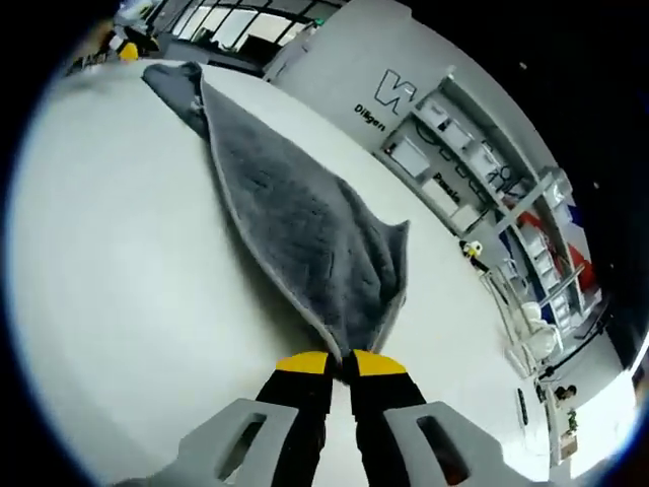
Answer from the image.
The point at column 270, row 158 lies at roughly 24.1 centimeters from the camera.
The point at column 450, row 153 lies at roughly 212.4 centimeters from the camera.
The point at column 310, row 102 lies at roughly 225.3 centimeters from the camera.
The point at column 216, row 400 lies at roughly 7.6 centimeters from the camera.
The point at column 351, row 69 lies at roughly 191.8 centimeters from the camera.
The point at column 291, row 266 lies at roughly 15.7 centimeters from the camera.
